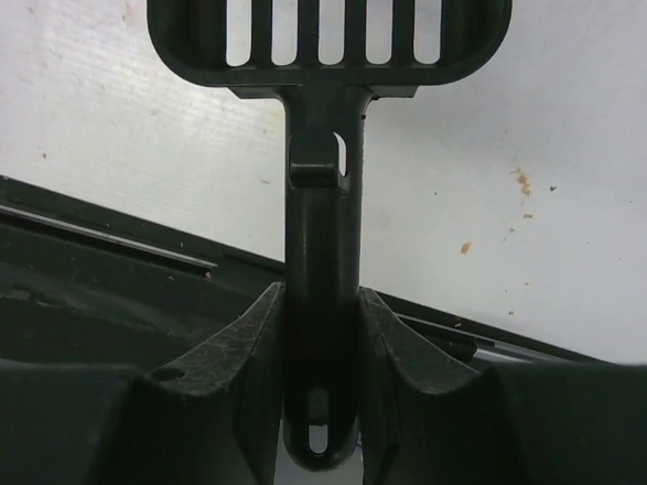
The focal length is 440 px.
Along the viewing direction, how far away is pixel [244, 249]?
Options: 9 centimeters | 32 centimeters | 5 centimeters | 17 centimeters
32 centimeters
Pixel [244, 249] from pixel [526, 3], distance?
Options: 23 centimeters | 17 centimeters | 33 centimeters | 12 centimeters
23 centimeters
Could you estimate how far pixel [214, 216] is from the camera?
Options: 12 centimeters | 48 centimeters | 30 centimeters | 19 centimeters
30 centimeters
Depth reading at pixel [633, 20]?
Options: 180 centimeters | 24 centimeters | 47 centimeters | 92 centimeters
24 centimeters
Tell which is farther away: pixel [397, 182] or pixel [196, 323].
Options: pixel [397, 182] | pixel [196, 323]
pixel [196, 323]
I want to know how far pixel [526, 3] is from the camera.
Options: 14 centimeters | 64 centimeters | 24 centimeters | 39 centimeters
24 centimeters
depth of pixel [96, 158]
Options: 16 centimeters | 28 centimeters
28 centimeters
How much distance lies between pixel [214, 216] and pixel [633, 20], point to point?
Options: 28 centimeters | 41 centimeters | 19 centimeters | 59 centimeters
28 centimeters
